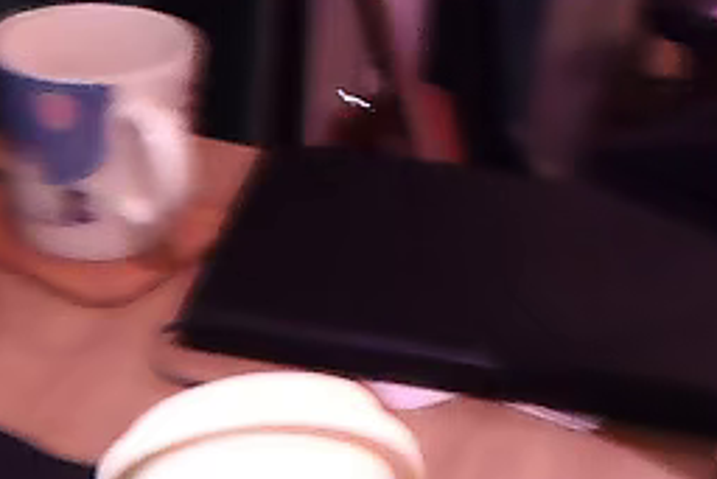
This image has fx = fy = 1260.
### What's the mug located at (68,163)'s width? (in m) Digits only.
0.071

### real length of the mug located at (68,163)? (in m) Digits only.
0.105

